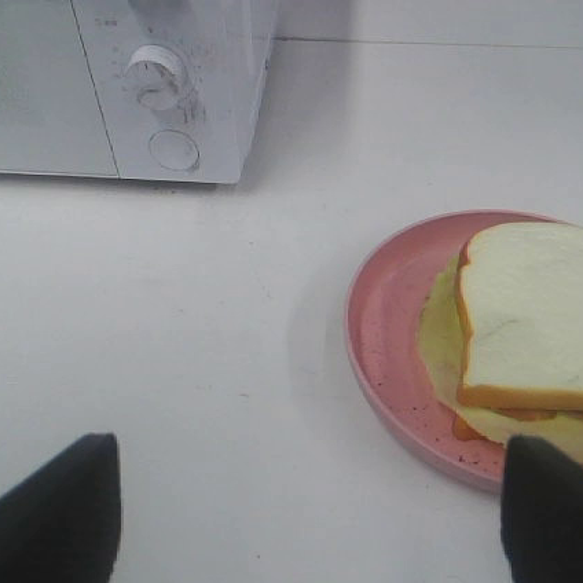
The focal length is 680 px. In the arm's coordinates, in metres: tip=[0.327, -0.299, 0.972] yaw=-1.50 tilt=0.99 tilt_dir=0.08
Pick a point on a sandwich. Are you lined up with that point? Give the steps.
Sandwich: at (557, 330)
Where the gripper would land if lowered straight down: below the image
Gap right in the image: about 0.141 m
Gap up in the image: about 0.166 m
Image right, in the arm's axes = (cos(yaw), sin(yaw)) = (cos(-1.50), sin(-1.50)) = (0.071, -0.997)
Image up, in the arm's axes = (-sin(yaw), cos(yaw)) = (0.997, 0.071)
Move = gap right * image right + gap up * image up = 0.141 * (0.071, -0.997) + 0.166 * (0.997, 0.071) = (0.176, -0.129) m
Goal = tip + move = (0.327, -0.299) + (0.176, -0.129) = (0.503, -0.428) m
Length of the move = sqrt(0.176^2 + (-0.129)^2) = 0.218 m
Lined up (within 0.02 m)? 0.218 >= 0.02, so no
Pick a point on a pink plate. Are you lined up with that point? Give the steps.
Pink plate: at (384, 296)
Where the gripper would land if lowered straight down: below the image
Gap right in the image: about 0.053 m
Gap up in the image: about 0.227 m
Image right, in the arm's axes = (cos(yaw), sin(yaw)) = (cos(-1.50), sin(-1.50)) = (0.071, -0.997)
Image up, in the arm's axes = (-sin(yaw), cos(yaw)) = (0.997, 0.071)
Move = gap right * image right + gap up * image up = 0.053 * (0.071, -0.997) + 0.227 * (0.997, 0.071) = (0.230, -0.037) m
Goal = tip + move = (0.327, -0.299) + (0.230, -0.037) = (0.557, -0.336) m
Length of the move = sqrt(0.230^2 + (-0.037)^2) = 0.233 m
Lined up (within 0.02 m)? 0.233 >= 0.02, so no
